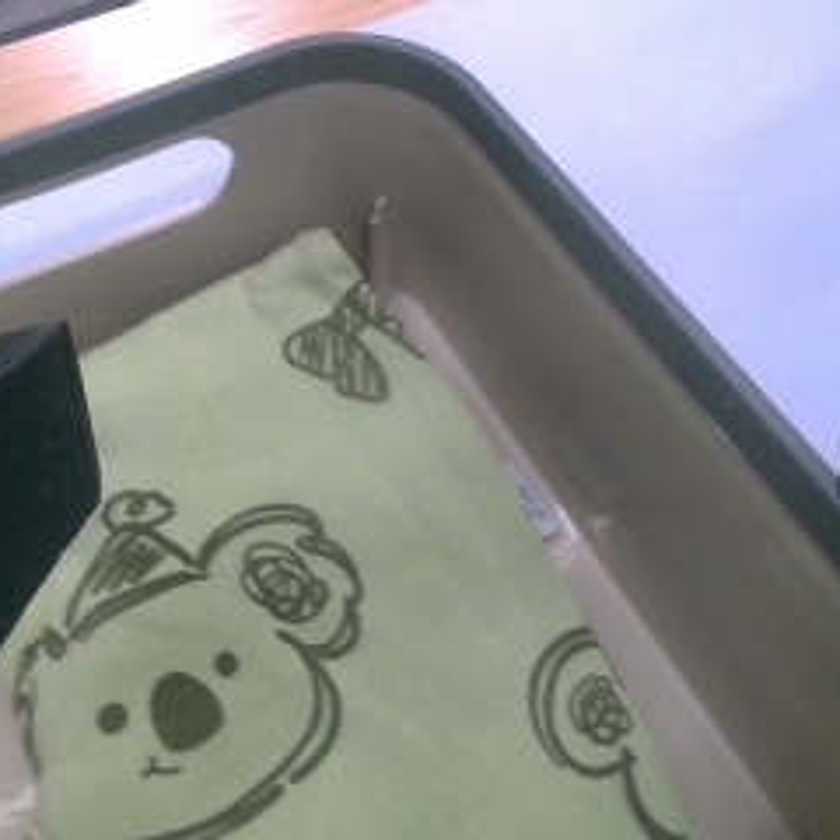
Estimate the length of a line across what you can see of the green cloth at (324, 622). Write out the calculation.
True span ≈ 11.4 cm
Edges: (41, 775), (522, 516)
Apparent span = sqrt((522 - 41)^2 + (775 - 516)^2) = 546 px
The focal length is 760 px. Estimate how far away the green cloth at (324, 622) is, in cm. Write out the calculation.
Depth = focal length * true span / apparent span = 760 * 11.4 / 546 = 15.9 cm
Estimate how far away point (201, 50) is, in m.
0.358
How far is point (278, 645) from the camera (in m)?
0.164
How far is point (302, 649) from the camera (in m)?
0.165
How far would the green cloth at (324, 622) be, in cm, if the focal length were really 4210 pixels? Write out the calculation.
Depth = focal length * true span / apparent span = 4210 * 11.4 / 546 = 87.9 cm
